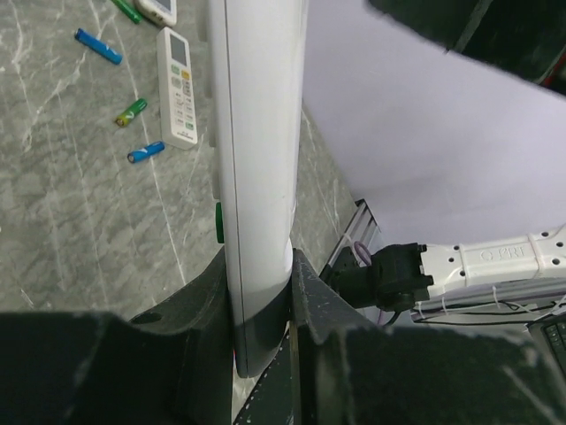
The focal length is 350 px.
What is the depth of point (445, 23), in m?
0.146
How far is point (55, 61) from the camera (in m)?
0.303
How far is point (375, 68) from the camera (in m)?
0.671
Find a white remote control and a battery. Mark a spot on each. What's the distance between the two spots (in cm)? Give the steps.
White remote control: pixel (173, 57), depth ≈ 40.0 cm
Battery: pixel (122, 119), depth ≈ 33.2 cm
Offset across the image ≈ 9.5 cm
Depth offset = 40.0 - 33.2 = 6.8 cm
Total distance = √(offset across the image² + depth offset²) = √(9.5² + 6.8²) = 11.7 cm
